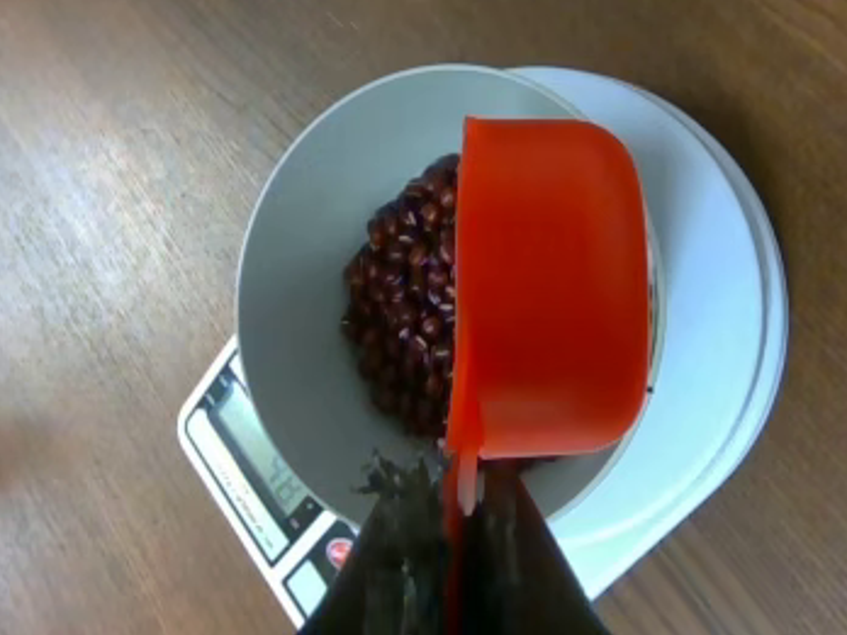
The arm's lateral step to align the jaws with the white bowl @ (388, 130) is 25 millimeters to the left.
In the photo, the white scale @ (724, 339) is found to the right of the gripper.
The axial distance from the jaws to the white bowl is 147 millimeters.
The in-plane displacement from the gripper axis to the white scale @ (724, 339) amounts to 68 millimeters to the right and 48 millimeters down.
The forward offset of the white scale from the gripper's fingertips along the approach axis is 108 millimeters.
